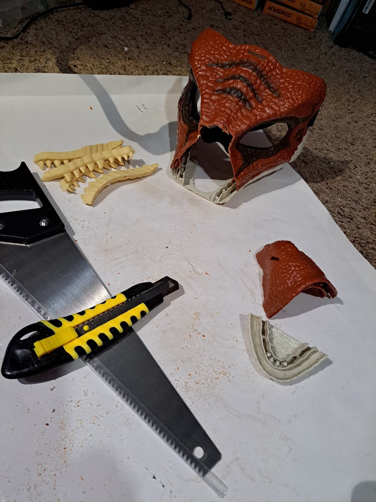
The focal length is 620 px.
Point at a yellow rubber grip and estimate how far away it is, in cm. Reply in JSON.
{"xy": [86, 313], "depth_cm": 55.4}
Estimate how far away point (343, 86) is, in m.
0.89
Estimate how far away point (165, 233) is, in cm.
64.5
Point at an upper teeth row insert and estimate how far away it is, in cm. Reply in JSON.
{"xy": [89, 163], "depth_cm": 66.1}
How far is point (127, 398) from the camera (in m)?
0.54
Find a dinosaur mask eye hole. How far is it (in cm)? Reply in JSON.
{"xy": [269, 133], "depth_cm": 80.1}
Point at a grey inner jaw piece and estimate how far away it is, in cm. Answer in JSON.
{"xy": [218, 165], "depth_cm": 72.2}
